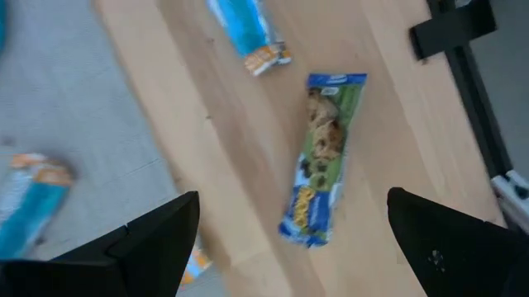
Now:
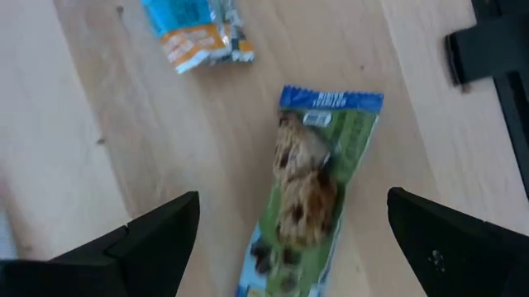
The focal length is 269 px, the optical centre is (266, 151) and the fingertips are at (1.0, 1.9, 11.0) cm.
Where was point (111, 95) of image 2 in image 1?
[211, 91]
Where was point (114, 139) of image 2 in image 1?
[215, 115]
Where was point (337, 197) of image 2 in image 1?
[343, 133]
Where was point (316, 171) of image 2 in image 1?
[331, 120]
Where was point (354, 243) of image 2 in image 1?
[358, 163]
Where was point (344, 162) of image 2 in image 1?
[346, 113]
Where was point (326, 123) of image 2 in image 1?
[335, 93]
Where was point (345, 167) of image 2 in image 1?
[346, 115]
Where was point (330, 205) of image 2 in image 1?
[340, 137]
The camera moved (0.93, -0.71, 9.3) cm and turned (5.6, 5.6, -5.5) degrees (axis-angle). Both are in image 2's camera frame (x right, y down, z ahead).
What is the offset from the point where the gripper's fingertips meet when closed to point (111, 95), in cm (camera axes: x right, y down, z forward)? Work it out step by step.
In image 1: (211, 91)
Lens distortion: small
Without the rotation = (211, 91) rotated by (-5.6, -5.6, 5.5) degrees = (189, 111)
Parallax in x = 189 - 111 = 78 px
Pixels from centre = 189 - 266 = -77 px
Depth = (focal length * move right - pixels from centre * move ahead) / parallax = (269 * 0.93 - (-77) * 9.3) / 78 = (250.17 - (-716.1)) / 78 = 966.27 / 78 = 12.4 cm
Right of the camera = (x - centre x) * depth / focal length = (111 - 266) * 12.4 / 269 = -7.1 cm
Down from the camera = (y - centre y) * depth / focal length = (95 - 151) * 12.4 / 269 = -2.6 cm
Offset = (right, down, depth) - fingertips = (-7.1, -2.6, 12.4) - (1.0, 1.9, 11.0) = (-8.1, -4.5, 1.4) cm
Between the fingers? no
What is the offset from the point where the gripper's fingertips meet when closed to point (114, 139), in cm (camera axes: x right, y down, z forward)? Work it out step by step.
In image 1: (215, 115)
Lens distortion: small
Without the rotation = (215, 115) rotated by (-5.6, -5.6, 5.5) degrees = (190, 135)
Parallax in x = 190 - 114 = 76 px
Pixels from centre = 190 - 266 = -76 px
Depth = (focal length * move right - pixels from centre * move ahead) / parallax = (269 * 0.93 - (-76) * 9.3) / 76 = (250.17 - (-706.8)) / 76 = 956.97 / 76 = 12.6 cm
Right of the camera = (x - centre x) * depth / focal length = (114 - 266) * 12.6 / 269 = -7.1 cm
Down from the camera = (y - centre y) * depth / focal length = (139 - 151) * 12.6 / 269 = -0.6 cm
Offset = (right, down, depth) - fingertips = (-7.1, -0.6, 12.6) - (1.0, 1.9, 11.0) = (-8.1, -2.5, 1.6) cm
Between the fingers? no
